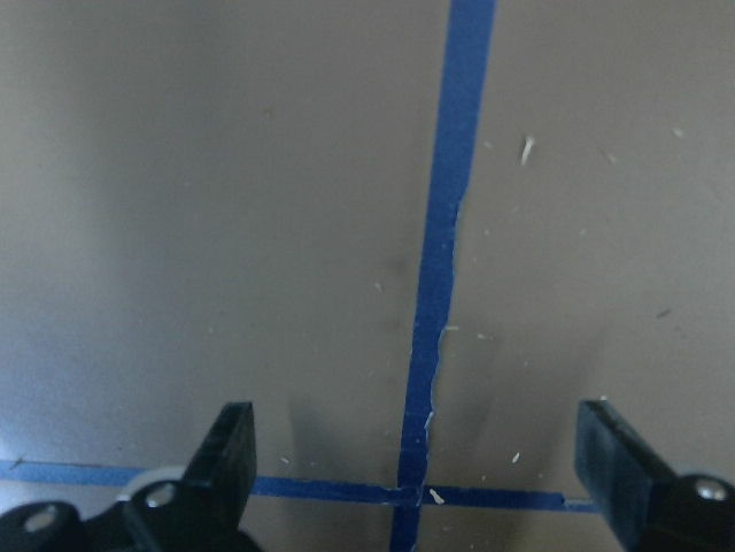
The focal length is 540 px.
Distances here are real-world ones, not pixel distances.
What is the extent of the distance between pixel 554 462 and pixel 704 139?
0.112 metres

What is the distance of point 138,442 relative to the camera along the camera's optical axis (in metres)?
0.185

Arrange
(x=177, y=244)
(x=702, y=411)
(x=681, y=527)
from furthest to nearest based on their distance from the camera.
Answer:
1. (x=702, y=411)
2. (x=177, y=244)
3. (x=681, y=527)

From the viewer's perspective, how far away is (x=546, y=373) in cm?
16.5

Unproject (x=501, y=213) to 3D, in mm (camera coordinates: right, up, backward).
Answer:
(33, 16, -142)

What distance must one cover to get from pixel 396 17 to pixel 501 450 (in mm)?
137

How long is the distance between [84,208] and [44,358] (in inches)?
2.24

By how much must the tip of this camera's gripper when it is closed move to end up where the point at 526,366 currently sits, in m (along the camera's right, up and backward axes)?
(0.035, 0.011, -0.005)

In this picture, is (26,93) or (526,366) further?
(526,366)

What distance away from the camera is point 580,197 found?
13.9cm

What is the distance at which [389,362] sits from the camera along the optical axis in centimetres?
16.6

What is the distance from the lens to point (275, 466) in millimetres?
188

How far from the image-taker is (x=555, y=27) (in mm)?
121

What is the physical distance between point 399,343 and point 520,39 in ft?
0.289

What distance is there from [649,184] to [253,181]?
0.102 meters

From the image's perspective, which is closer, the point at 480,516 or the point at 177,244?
the point at 177,244

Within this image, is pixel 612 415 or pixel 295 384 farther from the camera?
pixel 295 384

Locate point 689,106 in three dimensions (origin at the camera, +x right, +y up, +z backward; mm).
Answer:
(75, 40, -128)

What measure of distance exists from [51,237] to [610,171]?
0.498ft

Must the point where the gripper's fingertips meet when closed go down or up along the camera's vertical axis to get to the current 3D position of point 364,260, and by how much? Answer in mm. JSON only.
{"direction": "up", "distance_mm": 43}

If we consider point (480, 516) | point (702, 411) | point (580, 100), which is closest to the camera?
point (580, 100)

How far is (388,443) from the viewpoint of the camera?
0.594 feet

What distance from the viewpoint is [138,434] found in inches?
7.22

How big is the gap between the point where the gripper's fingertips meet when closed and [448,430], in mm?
26

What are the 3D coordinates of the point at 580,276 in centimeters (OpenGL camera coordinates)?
(5.7, -0.1, -15.0)

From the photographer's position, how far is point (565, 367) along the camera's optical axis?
6.47 inches

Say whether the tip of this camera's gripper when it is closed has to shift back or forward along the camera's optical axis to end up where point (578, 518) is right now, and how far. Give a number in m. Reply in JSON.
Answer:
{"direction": "forward", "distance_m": 0.036}
